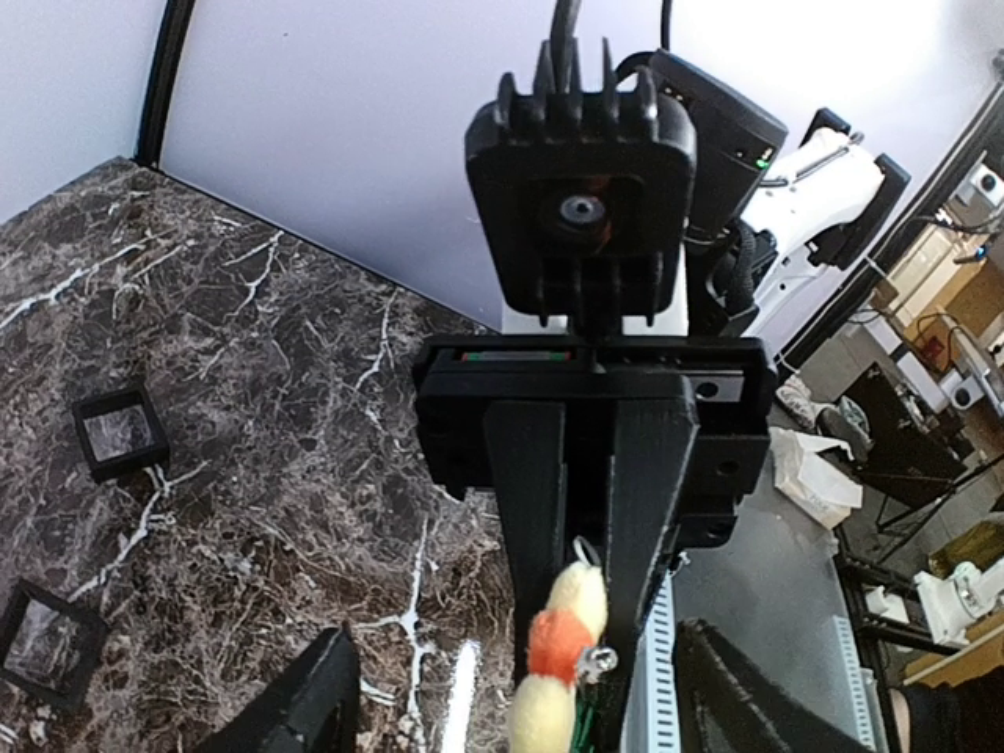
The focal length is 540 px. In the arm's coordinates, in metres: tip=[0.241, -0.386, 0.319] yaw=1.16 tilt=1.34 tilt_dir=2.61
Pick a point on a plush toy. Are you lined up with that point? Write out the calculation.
Plush toy: pixel (570, 626)
Going straight down, the gripper lands at: (508, 658)
Gap right in the picture ~ 0.004 m
Gap up in the picture ~ 0.001 m
Picture right, in the arm's axes = (cos(yaw), sin(yaw)) = (cos(1.16), sin(1.16)) = (0.399, 0.917)
Picture up, in the arm's axes = (-sin(yaw), cos(yaw)) = (-0.917, 0.399)
Move = gap right * picture right + gap up * picture up = 0.004 * (0.399, 0.917) + 0.001 * (-0.917, 0.399) = (0.001, 0.004) m
Target = tip + move = (0.241, -0.386) + (0.001, 0.004) = (0.242, -0.382) m
Distance to move = sqrt(0.001**2 + 0.004**2) = 0.004 m
Lined up (within 0.02 m)? 0.004 < 0.02, so yes
